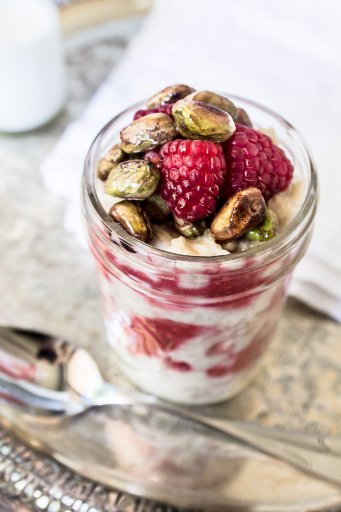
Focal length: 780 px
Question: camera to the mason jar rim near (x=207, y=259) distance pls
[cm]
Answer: The mason jar rim near (x=207, y=259) sits about 21.8 cm away.

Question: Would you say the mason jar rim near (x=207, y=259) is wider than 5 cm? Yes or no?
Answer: Yes

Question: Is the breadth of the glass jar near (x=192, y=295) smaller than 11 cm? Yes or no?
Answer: Yes

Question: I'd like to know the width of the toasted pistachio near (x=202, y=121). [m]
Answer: Around 0.011 m, I'd say.

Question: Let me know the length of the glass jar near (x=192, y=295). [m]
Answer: I make the glass jar near (x=192, y=295) about 0.097 m.

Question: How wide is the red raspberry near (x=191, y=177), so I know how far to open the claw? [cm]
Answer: It's about 2.3 cm across.

